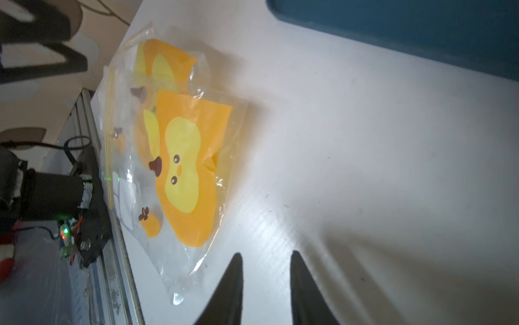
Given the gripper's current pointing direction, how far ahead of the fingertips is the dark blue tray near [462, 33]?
I'd say 54 millimeters.
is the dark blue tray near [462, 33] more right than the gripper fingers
yes
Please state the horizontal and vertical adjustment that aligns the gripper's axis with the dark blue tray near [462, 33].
You'd move 106 millimeters to the right and 101 millimeters up.
